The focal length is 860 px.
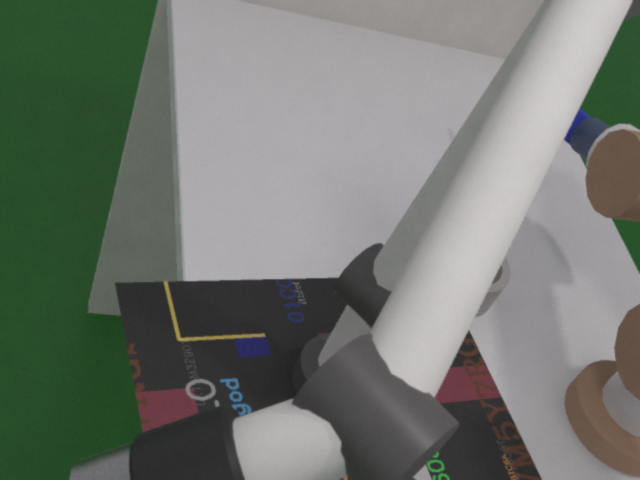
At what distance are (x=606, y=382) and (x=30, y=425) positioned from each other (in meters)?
1.073

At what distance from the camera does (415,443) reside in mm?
416

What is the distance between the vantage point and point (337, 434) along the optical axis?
42.9 centimetres

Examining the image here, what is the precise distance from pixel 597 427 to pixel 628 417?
33mm

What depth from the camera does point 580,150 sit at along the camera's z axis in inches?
41.19

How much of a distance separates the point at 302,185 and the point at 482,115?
442 millimetres

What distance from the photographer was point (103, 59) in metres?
2.375

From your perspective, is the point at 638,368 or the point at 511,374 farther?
the point at 511,374

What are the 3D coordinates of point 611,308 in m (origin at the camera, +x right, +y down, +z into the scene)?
(0.369, 0.087, 1.088)

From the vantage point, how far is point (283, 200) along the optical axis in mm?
1022

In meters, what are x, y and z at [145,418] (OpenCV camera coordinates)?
(-0.155, 0.159, 0.765)

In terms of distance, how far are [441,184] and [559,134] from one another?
0.173 m

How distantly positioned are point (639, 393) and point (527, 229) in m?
0.341

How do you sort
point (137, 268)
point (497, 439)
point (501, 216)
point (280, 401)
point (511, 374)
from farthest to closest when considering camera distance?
point (137, 268) → point (511, 374) → point (497, 439) → point (280, 401) → point (501, 216)

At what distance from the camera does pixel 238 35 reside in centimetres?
123.0

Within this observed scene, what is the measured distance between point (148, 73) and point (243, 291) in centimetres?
59.5

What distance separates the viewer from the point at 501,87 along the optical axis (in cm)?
62.0

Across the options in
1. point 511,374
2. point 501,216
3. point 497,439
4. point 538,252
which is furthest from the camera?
point 538,252

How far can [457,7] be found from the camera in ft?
4.456

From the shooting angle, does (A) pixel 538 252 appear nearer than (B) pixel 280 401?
No

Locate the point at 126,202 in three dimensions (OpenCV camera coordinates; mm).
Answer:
(-353, -68, 1570)

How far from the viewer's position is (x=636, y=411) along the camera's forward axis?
88.2 centimetres
